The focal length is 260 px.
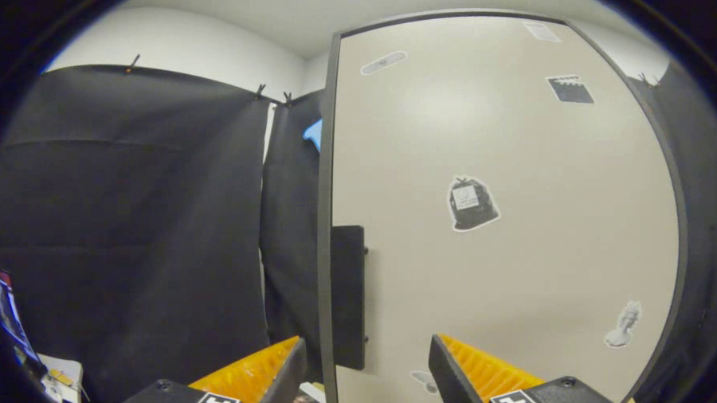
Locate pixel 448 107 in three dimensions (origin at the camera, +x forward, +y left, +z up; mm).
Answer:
(223, -84, 105)

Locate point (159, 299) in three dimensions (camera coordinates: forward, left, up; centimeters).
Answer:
(71.4, 78.3, -38.5)

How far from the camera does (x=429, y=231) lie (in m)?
0.21

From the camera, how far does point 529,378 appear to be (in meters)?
0.07

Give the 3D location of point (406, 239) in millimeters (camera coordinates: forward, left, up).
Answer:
(222, -43, -37)

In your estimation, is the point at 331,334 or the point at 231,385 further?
the point at 331,334

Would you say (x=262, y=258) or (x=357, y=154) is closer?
(x=357, y=154)

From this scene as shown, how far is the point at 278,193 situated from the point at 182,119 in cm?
59.0

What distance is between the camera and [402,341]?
201 mm

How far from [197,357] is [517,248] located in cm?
104.8

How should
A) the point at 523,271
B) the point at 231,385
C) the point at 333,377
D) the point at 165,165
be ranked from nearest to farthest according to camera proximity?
the point at 231,385 → the point at 523,271 → the point at 333,377 → the point at 165,165

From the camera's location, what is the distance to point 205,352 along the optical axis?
2.145 feet

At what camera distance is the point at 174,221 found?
816mm

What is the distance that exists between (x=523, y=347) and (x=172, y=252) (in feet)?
3.47

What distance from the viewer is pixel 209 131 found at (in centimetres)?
94.5

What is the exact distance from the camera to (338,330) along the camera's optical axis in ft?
0.76

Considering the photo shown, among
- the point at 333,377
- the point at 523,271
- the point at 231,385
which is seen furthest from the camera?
the point at 333,377

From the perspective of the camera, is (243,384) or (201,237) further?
(201,237)

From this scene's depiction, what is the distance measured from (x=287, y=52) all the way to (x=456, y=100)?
7.128 ft

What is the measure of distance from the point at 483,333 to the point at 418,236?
0.11 meters

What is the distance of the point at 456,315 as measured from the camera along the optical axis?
0.18 m

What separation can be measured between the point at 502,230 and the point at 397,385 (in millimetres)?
195

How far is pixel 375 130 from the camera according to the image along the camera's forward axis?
267mm
